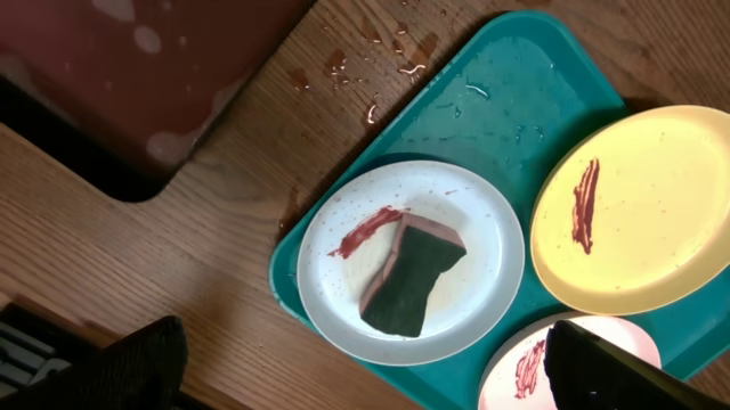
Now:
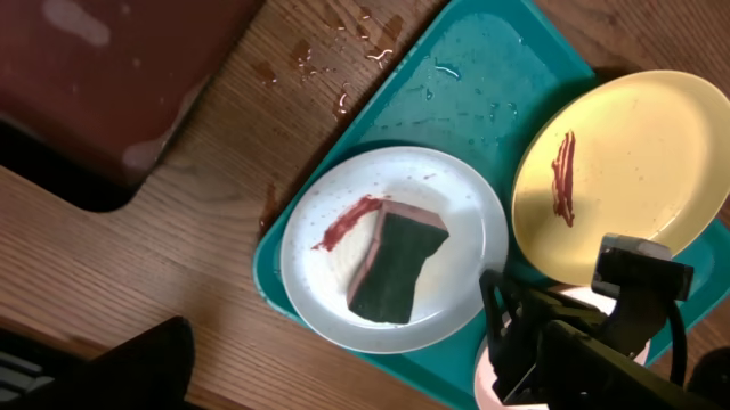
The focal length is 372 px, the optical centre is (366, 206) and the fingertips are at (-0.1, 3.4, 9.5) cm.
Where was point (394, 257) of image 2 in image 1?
[410, 269]
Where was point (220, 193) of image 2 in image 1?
[244, 192]
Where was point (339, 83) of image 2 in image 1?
[370, 94]
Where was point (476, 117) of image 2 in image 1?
[502, 138]
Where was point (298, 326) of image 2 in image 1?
[308, 330]
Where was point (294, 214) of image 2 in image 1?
[315, 219]
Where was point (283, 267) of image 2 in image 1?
[299, 270]
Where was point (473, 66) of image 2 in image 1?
[504, 88]
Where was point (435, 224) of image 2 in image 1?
[452, 240]
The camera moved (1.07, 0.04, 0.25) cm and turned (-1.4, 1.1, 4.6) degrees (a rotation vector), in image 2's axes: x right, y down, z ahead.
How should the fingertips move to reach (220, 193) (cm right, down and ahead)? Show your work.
In image 1: (244, 192)
Lens distortion: small
Without the rotation = (244, 192) rotated by (1.4, -1.1, -4.6) degrees = (235, 193)
Disparity in x = 235 − 220 = 15 px
Pixels from centre = 235 − 366 = -131 px
Depth = (focal length × move right − pixels from centre × move ahead) ÷ disparity = (372 × 1.07 − (-131) × 0.25) ÷ 15 = (398.04 − (-32.75)) ÷ 15 = 430.79 ÷ 15 = 28.7 cm
Right of the camera = (x − centre x) × depth ÷ focal length = (220 − 366) × 28.7 ÷ 372 = -11.3 cm
Down from the camera = (y − centre y) × depth ÷ focal length = (193 − 206) × 28.7 ÷ 372 = -1.0 cm
Offset = (right, down, depth) − fingertips = (-11.3, -1.0, 28.7) − (-0.1, 3.4, 9.5) = (-11.2, -4.4, 19.2) cm
If I closed now, would that point be between the fingertips? no
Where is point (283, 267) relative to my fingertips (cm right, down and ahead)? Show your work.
In image 1: (299, 270)
Lens distortion: small
Without the rotation = (299, 270) rotated by (1.4, -1.1, -4.6) degrees = (297, 266)
Disparity in x = 297 − 283 = 14 px
Pixels from centre = 297 − 366 = -69 px
Depth = (focal length × move right − pixels from centre × move ahead) ÷ disparity = (372 × 1.07 − (-69) × 0.25) ÷ 14 = (398.04 − (-17.25)) ÷ 14 = 415.29 ÷ 14 = 29.7 cm
Right of the camera = (x − centre x) × depth ÷ focal length = (283 − 366) × 29.7 ÷ 372 = -6.6 cm
Down from the camera = (y − centre y) × depth ÷ focal length = (267 − 206) × 29.7 ÷ 372 = 4.9 cm
Offset = (right, down, depth) − fingertips = (-6.6, 4.9, 29.7) − (-0.1, 3.4, 9.5) = (-6.5, 1.5, 20.2) cm
If I closed now, would that point be between the fingertips? no
